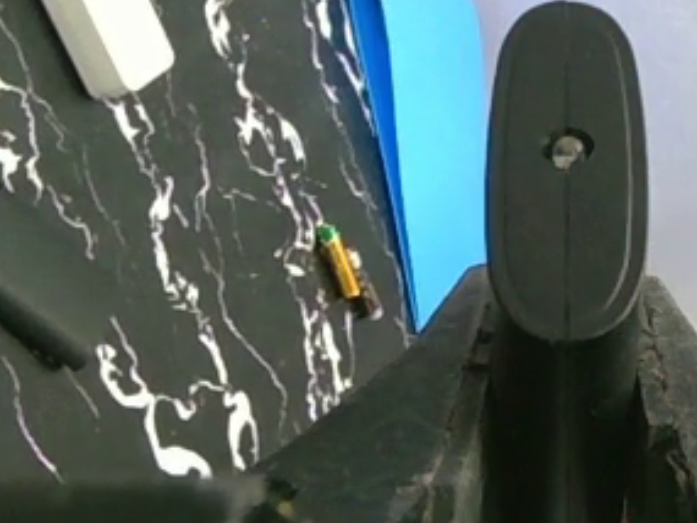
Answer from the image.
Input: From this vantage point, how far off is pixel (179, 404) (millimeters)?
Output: I'd say 468mm.
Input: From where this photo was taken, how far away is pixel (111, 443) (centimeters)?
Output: That's 43.0cm.
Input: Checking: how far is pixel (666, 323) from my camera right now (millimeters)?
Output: Approximately 117mm.
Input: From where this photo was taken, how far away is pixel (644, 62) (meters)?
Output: Looks like 0.758m.
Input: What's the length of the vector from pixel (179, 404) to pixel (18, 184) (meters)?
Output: approx 0.116m
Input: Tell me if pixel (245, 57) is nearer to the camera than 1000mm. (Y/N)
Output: Y
